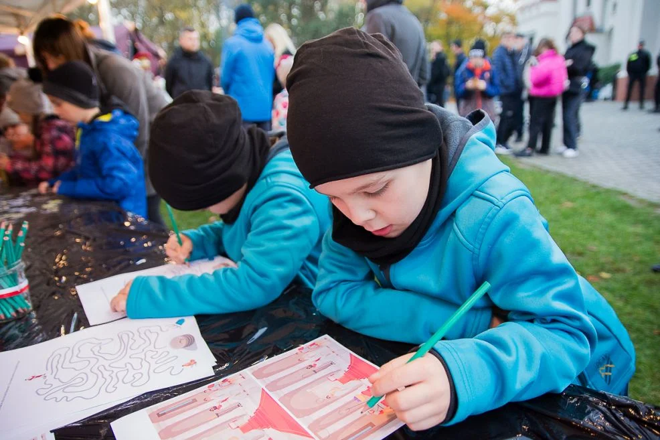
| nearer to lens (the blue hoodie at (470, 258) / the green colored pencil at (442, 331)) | the green colored pencil |
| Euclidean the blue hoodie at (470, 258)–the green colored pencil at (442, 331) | 0.13m |
